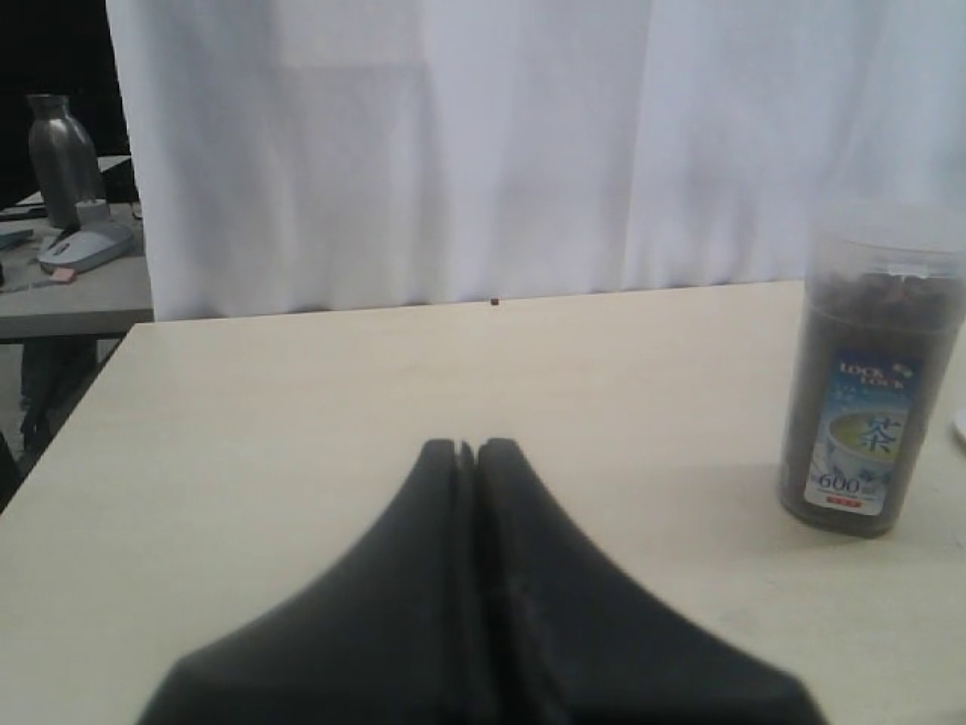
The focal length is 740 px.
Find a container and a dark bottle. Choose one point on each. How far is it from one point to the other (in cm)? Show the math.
Container: pixel (868, 379), depth: about 36.3 cm
Dark bottle: pixel (65, 151), depth: about 93.6 cm
Gap across the image: about 74.5 cm
Depth gap = 93.6 - 36.3 = 57.3 cm
Straight-line distance = sqrt(gap across the image^2 + depth gap^2) = sqrt(74.5^2 + 57.3^2) = 94.0 cm
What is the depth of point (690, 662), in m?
0.061
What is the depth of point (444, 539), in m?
0.084
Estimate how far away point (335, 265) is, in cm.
66.4
